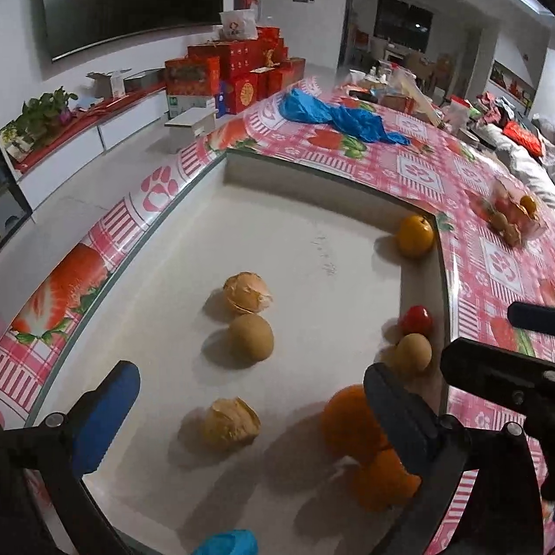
> Sweeping the gripper from the image's left edge toward its right edge, which object does it meet first, the brown round fruit at pixel (251,334) or the orange at pixel (416,234)?
The brown round fruit.
> Pulling the orange at pixel (416,234) to centre it in the picture: is the trailing edge its right or left side?
Right.
> Using top-left origin pixel coordinates, which of the orange at pixel (416,234) or the brown round fruit at pixel (251,334) has the maximum vertical coordinate?
The brown round fruit.
> If the photo were a map with north at the top, would the brown round fruit at pixel (251,334) be north of the orange at pixel (416,234)?
No.
